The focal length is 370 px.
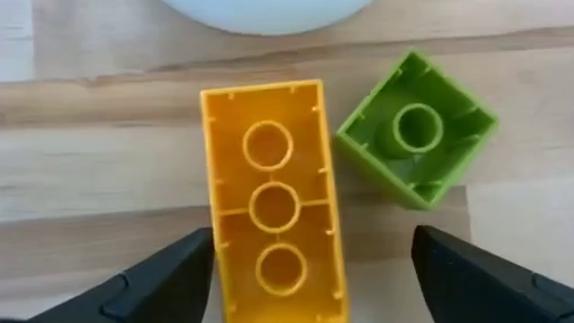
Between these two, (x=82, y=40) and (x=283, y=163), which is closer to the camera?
(x=283, y=163)

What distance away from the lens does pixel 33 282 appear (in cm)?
11.0

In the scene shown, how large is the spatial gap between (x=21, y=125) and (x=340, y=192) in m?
0.10

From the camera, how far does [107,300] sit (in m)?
0.06

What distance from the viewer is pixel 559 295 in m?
0.06

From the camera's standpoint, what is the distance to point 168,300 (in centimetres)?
7.3

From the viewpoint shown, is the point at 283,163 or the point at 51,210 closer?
the point at 283,163

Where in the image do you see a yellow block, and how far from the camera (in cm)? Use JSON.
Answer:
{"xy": [274, 208], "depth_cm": 9.2}

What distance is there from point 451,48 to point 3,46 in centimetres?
14.7

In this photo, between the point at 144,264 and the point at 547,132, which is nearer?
the point at 144,264

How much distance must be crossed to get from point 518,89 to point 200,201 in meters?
0.11

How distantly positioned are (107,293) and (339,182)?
7.4 cm

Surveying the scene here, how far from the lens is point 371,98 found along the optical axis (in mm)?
95

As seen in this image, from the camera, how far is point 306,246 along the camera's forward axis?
0.09 metres

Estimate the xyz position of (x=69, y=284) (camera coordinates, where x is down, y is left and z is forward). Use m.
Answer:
(0.038, 0.067, 0.110)

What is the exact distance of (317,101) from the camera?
0.09 meters

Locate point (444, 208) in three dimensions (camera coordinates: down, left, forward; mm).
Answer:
(15, -51, 119)

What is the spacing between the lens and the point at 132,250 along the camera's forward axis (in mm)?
113

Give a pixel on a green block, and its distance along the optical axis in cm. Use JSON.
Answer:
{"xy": [416, 142], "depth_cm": 10.4}
